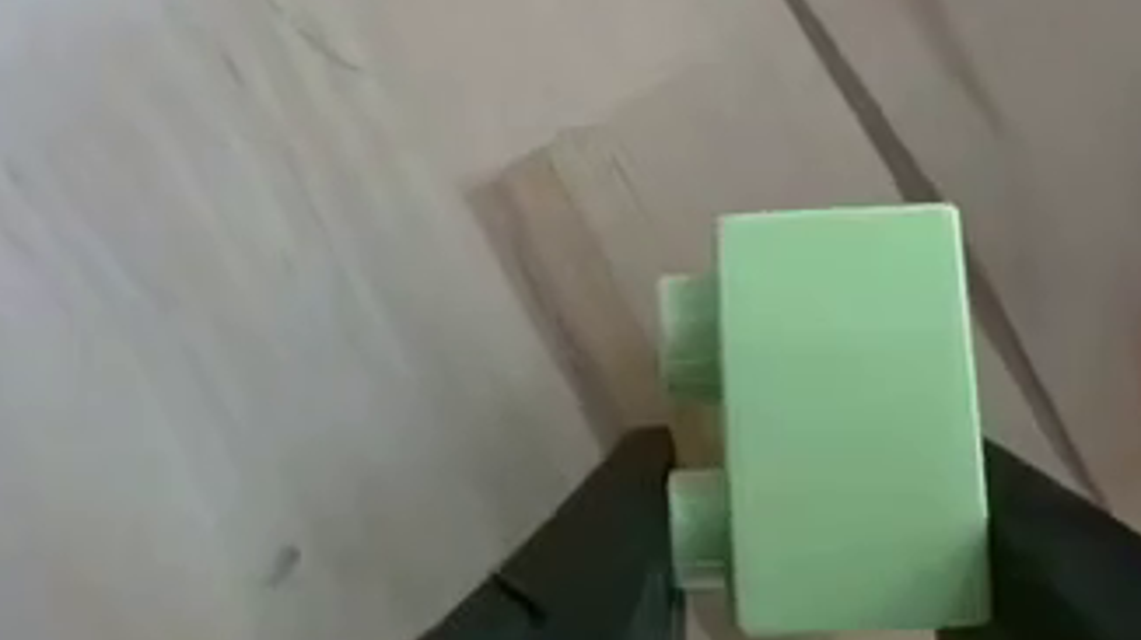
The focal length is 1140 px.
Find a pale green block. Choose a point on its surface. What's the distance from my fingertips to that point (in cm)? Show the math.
Where the fingertips would meet: at (832, 496), depth ≈ 10.9 cm
Pale green block: at (845, 323), depth ≈ 8.9 cm
Ahead = object depth − fingertip depth = 8.9 − 10.9 = -2.0 cm
Right of the fingertips ≈ -0.1 cm
Down from the fingertips ≈ -1.7 cm
Straight-line distance = √(ahead² + right² + down²) = √((-2.0)² + (-0.1)² + (-1.7)²) = 2.6 cm
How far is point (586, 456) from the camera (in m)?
0.122
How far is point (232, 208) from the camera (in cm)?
12.2
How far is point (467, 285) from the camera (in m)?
0.123
